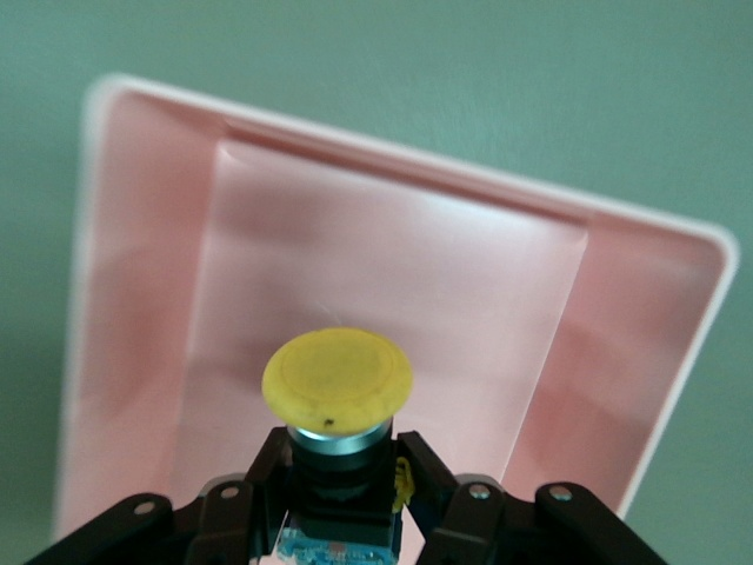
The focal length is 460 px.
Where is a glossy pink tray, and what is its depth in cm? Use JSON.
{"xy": [550, 311], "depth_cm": 27.4}
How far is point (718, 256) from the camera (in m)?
0.166
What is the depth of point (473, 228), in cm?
26.4
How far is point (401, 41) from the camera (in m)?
0.242
